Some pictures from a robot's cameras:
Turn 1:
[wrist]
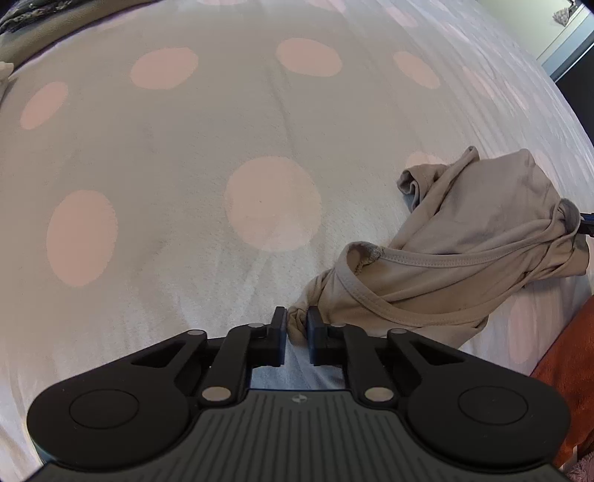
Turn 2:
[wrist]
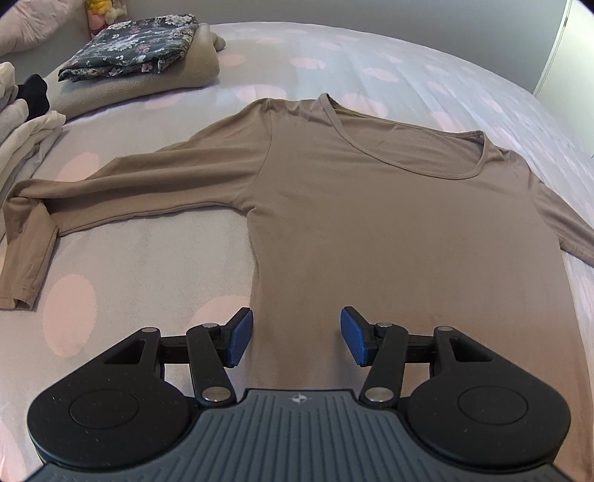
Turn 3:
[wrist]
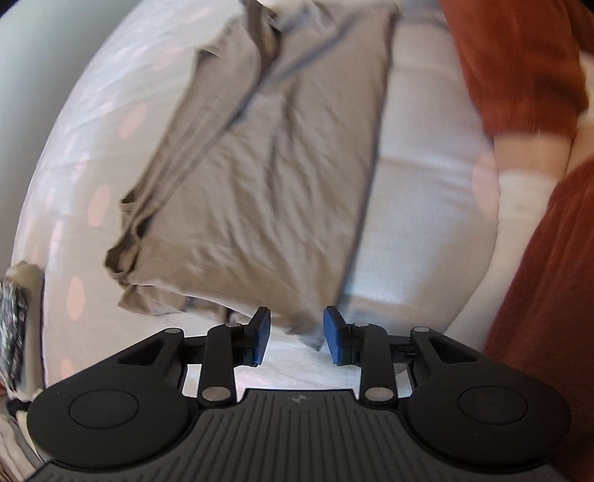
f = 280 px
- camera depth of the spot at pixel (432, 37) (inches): 7
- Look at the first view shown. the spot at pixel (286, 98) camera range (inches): 9
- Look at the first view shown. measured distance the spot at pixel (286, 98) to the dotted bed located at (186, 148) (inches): 4
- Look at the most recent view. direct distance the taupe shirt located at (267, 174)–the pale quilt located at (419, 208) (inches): 5
